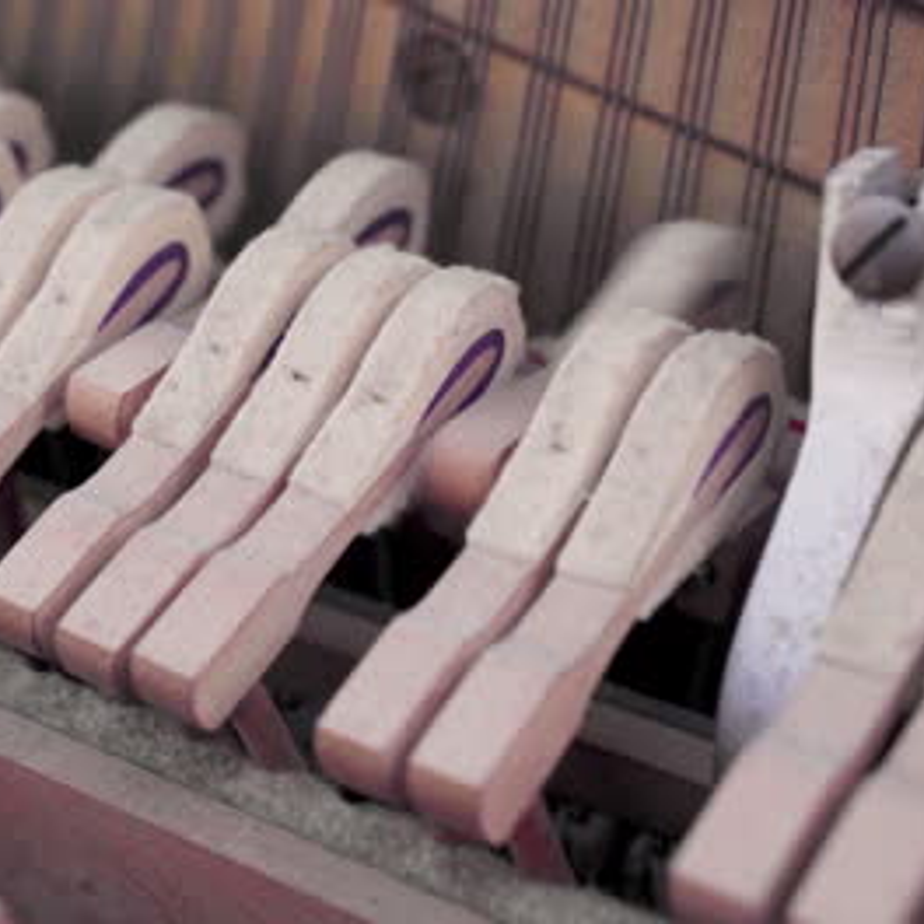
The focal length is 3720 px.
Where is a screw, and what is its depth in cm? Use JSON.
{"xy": [880, 246], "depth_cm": 36.6}
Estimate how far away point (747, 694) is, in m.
0.39
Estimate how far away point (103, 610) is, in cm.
39.1
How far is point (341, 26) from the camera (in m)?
0.49
